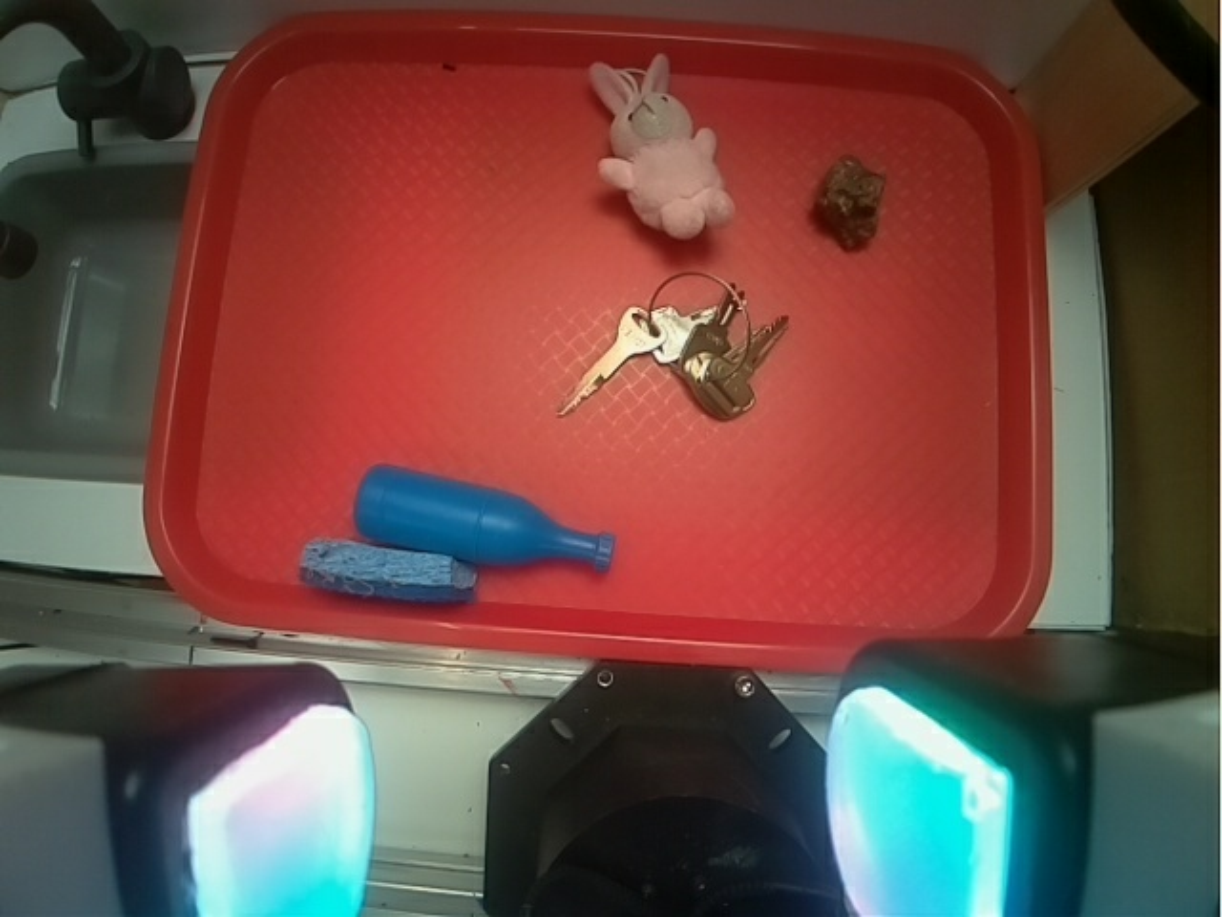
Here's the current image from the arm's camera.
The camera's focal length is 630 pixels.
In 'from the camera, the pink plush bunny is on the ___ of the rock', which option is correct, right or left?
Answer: Left.
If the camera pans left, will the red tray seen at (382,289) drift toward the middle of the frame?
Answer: Yes.
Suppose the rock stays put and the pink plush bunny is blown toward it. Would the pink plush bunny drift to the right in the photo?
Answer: Yes.
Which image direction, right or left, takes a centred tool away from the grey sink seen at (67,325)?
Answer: Right.
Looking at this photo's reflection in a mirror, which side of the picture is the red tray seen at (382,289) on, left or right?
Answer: Right.
